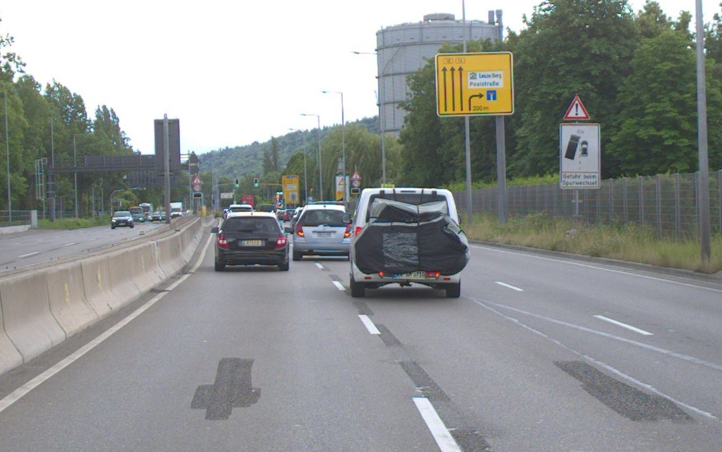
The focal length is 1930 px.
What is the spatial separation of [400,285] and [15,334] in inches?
547

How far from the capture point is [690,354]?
68.0ft

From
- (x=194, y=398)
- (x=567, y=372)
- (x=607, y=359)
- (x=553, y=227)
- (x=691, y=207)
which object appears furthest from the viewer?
(x=553, y=227)

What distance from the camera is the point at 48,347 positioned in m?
19.4

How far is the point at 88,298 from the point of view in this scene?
24183mm

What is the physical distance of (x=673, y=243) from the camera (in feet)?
142

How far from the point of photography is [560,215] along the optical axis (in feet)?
239

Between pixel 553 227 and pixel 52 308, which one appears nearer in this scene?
pixel 52 308

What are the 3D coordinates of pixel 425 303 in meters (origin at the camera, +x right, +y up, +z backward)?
(1.04, -1.23, -30.89)

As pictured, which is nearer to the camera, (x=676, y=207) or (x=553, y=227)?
(x=676, y=207)

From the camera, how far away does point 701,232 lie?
47731mm

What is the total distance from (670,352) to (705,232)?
27159mm

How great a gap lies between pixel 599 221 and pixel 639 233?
986cm

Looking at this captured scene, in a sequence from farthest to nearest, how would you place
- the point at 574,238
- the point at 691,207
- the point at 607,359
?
the point at 574,238, the point at 691,207, the point at 607,359

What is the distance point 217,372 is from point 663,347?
5.80 metres

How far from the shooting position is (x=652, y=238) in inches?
2058

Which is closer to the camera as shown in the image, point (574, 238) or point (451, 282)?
point (451, 282)

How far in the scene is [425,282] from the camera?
101 feet

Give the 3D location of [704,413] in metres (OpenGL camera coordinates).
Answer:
(2.63, -1.42, -14.85)

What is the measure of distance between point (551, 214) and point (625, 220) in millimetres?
15048

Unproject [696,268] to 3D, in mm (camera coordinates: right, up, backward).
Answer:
(7161, -908, -41333)

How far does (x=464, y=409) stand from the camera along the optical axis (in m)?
15.0

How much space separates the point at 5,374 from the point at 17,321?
198 centimetres
